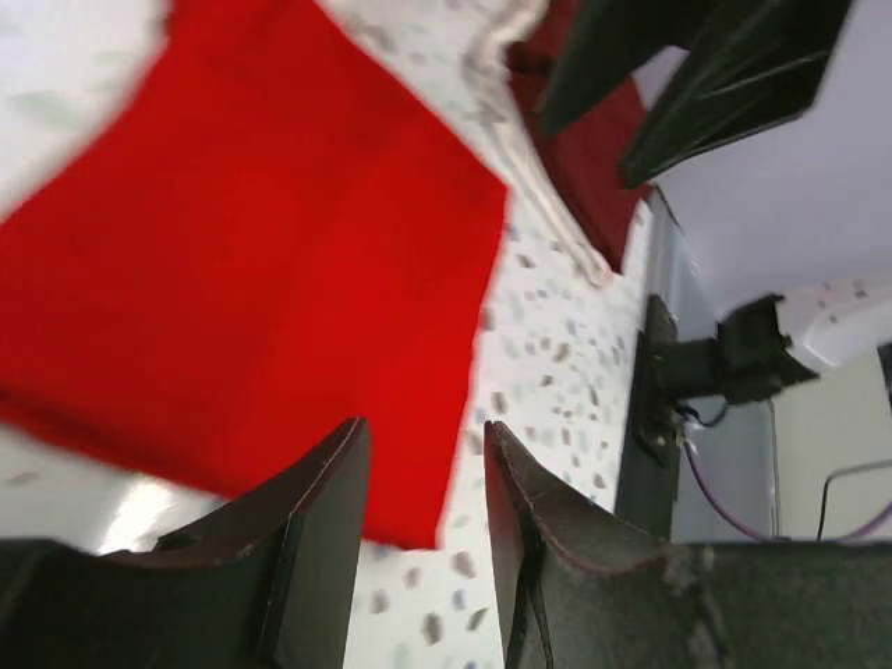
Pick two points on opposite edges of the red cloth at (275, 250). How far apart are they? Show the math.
Physical size ≈ 23.2 cm
Edges: (47, 184), (478, 309)
Size in the image = √((478 − 47)² + (309 − 184)²) = 449 px
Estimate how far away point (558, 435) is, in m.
0.42
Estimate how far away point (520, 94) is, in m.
0.42
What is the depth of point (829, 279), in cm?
77.9
